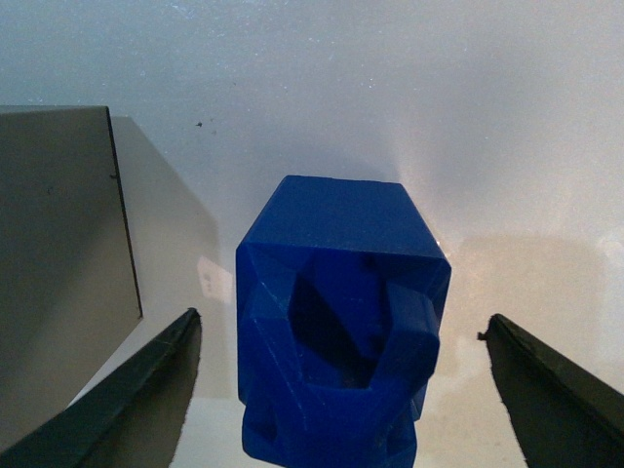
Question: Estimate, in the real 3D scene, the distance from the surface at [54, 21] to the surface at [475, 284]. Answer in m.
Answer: Best guess: 0.180 m.

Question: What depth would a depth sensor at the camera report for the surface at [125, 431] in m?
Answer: Close to 0.065 m.

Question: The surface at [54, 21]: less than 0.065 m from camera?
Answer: no

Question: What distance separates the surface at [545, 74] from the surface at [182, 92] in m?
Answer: 0.123 m or so.

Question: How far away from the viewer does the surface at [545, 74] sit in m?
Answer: Roughly 0.127 m from the viewpoint.

